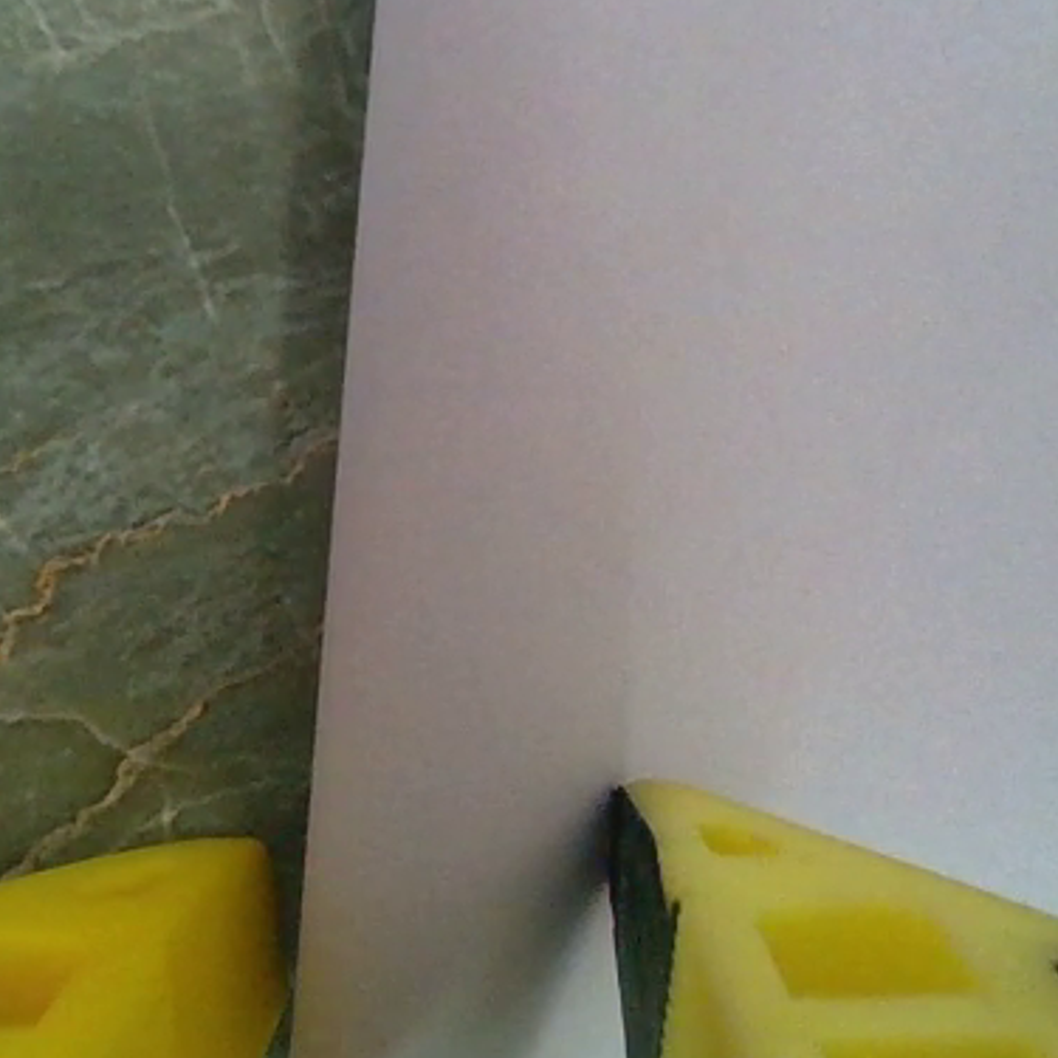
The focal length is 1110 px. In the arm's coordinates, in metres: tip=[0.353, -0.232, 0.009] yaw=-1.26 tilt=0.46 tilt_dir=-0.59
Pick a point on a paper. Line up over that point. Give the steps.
Paper: at (805, 77)
Spot straight below the gripper: (437, 842)
Offset right in the image ≈ 0.033 m
Offset up in the image ≈ 0.062 m
Image right, in the arm's axes = (cos(yaw), sin(yaw)) = (cos(-1.26), sin(-1.26)) = (0.306, -0.952)
Image up, in the arm's axes = (-sin(yaw), cos(yaw)) = (0.952, 0.306)
Move = offset right × image right + offset up × image up = 0.033 × (0.306, -0.952) + 0.062 × (0.952, 0.306) = (0.069, -0.012) m
Target = tip + move = (0.353, -0.232) + (0.069, -0.012) = (0.422, -0.244) m
Length of the move = √(0.069² + (-0.012)²) = 0.070 m
Lined up before the move (within 0.02 m)? 0.070 ≥ 0.02, so no
